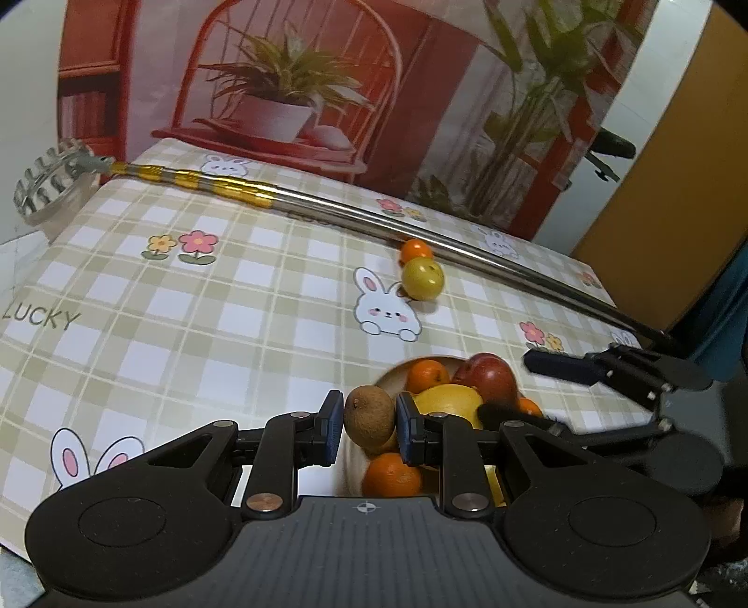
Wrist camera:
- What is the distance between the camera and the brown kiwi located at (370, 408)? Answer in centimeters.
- 13.6 centimeters
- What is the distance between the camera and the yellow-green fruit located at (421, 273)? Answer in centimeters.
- 35.7 centimeters
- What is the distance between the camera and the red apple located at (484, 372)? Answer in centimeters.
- 25.4 centimeters
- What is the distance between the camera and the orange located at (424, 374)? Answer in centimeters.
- 26.4 centimeters
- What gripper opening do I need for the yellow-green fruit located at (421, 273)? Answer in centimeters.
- 4.5 centimeters
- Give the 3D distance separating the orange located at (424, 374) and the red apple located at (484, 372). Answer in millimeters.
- 47 millimeters
